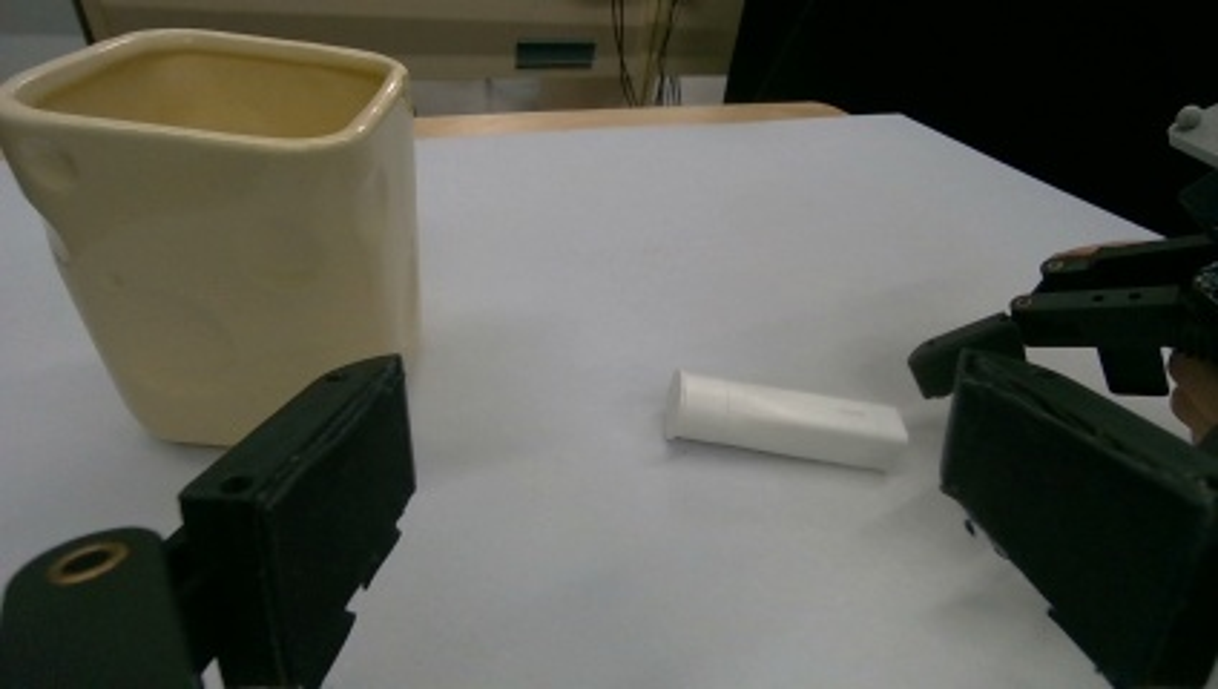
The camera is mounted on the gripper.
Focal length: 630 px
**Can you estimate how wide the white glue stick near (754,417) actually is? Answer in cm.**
2.3 cm.

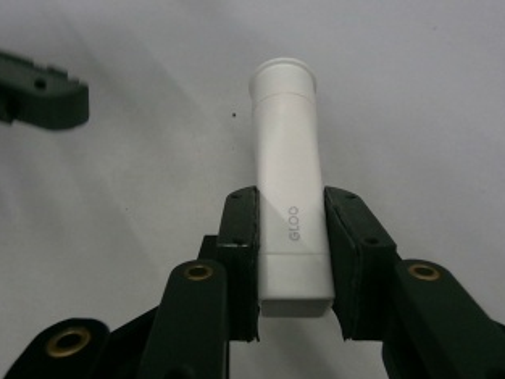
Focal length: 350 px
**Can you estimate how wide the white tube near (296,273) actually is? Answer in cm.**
1.6 cm.

